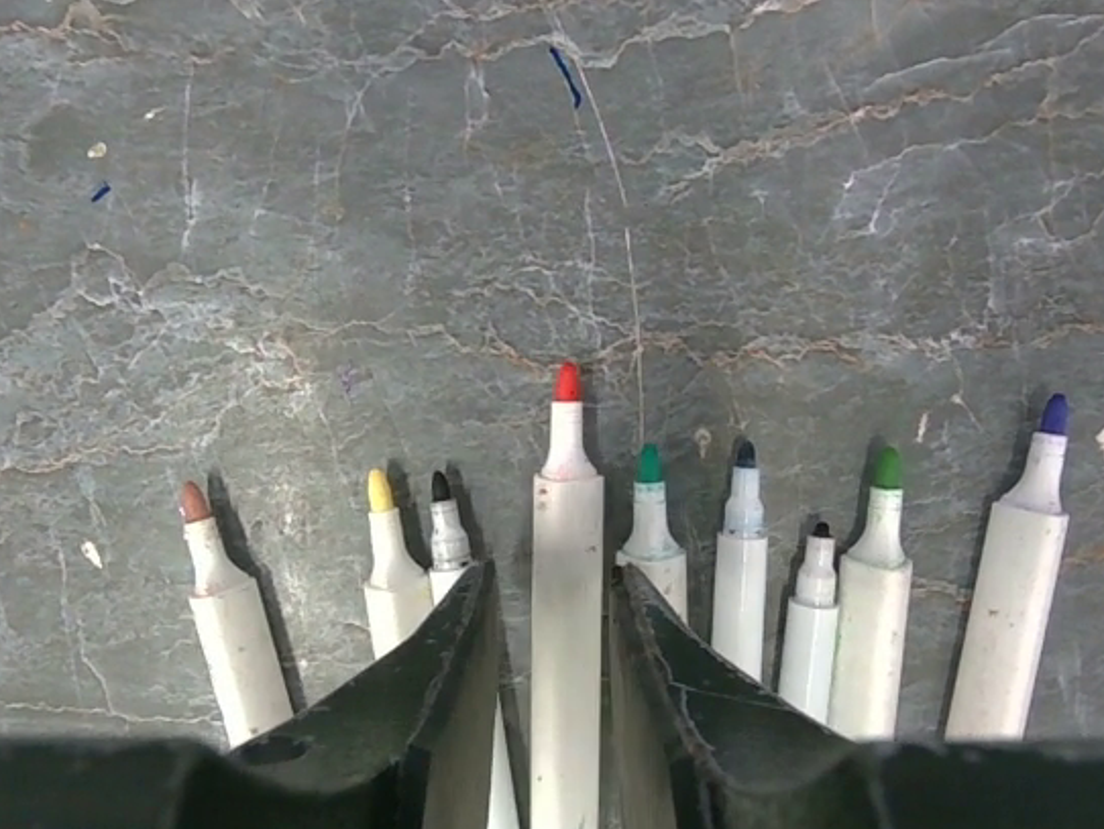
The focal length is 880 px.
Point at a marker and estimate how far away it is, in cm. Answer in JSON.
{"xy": [1027, 520], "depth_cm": 15.2}
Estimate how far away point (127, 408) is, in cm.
16.4
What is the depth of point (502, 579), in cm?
16.6
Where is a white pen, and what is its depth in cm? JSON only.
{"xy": [876, 567], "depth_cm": 15.6}
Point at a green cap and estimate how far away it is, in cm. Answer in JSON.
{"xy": [889, 465], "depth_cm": 15.5}
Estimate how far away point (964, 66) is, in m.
0.149
